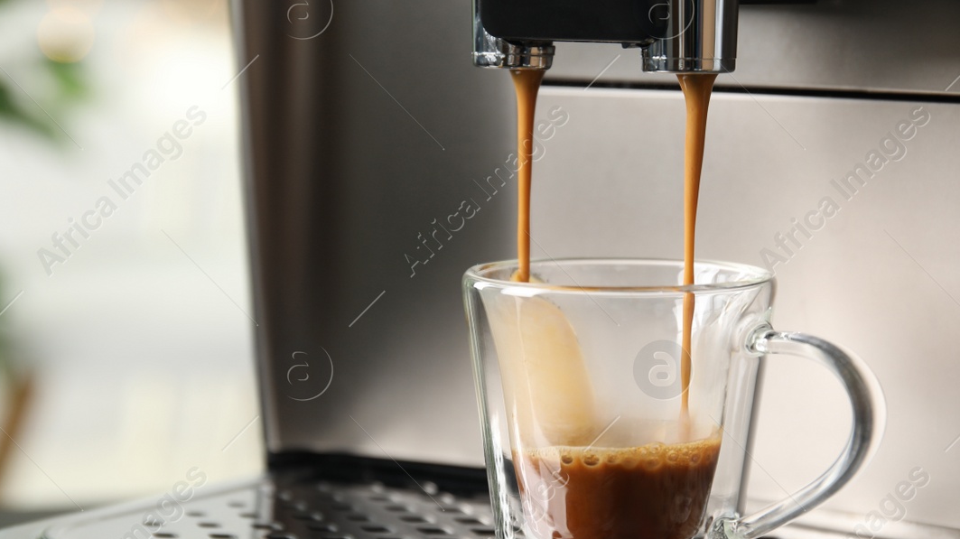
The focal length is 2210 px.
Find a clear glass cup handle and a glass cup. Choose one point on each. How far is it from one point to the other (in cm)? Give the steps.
Clear glass cup handle: at (856, 440), depth ≈ 45.9 cm
Glass cup: at (634, 421), depth ≈ 46.2 cm
Gap across the image ≈ 4.6 cm
Depth gap = 46.2 − 45.9 = 0.3 cm
Total distance = √(gap across the image² + depth gap²) = √(4.6² + 0.3²) = 4.6 cm
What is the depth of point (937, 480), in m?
0.504
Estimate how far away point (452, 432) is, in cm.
58.1
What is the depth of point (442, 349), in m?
0.583
